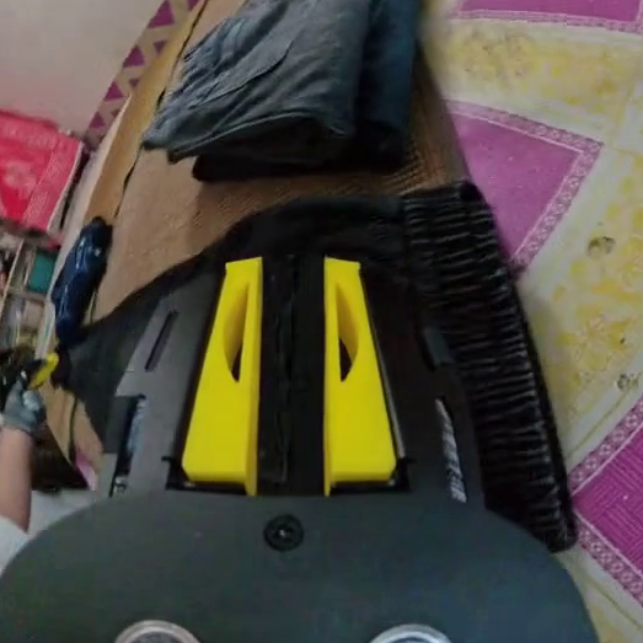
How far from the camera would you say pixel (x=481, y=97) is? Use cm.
22.1 centimeters
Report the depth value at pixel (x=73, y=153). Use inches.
94.3 inches
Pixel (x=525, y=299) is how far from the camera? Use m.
0.191 meters
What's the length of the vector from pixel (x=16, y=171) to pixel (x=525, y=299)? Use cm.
357.5 centimeters
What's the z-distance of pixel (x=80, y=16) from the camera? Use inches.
51.5 inches
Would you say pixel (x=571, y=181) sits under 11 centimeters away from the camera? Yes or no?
no
